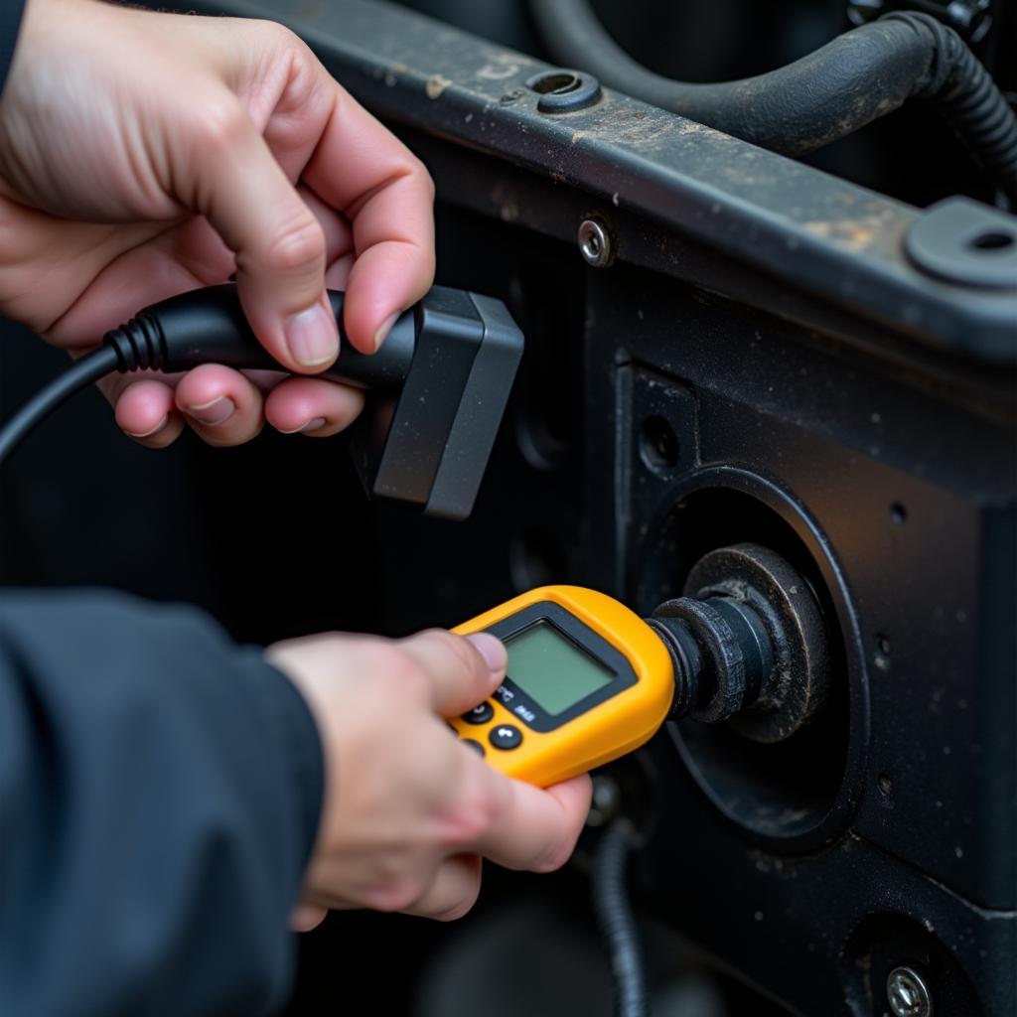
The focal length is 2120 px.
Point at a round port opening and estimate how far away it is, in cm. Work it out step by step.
Position in the image: (813, 753)
Opposite edges: (719, 469), (807, 847)
Size in the image = sqrt((807 - 719)**2 + (847 - 469)**2) = 388 px
Actual size ~ 12.0 cm
Depth = focal length * actual size / size in the image = 2120 * 12.0 / 388 = 65.6 cm
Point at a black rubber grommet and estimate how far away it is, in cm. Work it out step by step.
Position in the image: (713, 658)
Opposite edges: (691, 599), (730, 715)
Size in the image = sqrt((730 - 691)**2 + (715 - 599)**2) = 122 px
Actual size ~ 3.6 cm
Depth = focal length * actual size / size in the image = 2120 * 3.6 / 122 = 62.6 cm
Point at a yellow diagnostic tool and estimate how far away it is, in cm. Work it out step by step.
Position in the image: (567, 685)
Opposite edges: (484, 757), (643, 621)
Size in the image = sqrt((643 - 484)**2 + (757 - 621)**2) = 209 px
Actual size ~ 6.0 cm
Depth = focal length * actual size / size in the image = 2120 * 6.0 / 209 = 60.9 cm
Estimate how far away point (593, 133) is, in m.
0.623
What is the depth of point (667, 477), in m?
0.658
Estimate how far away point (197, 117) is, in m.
0.607
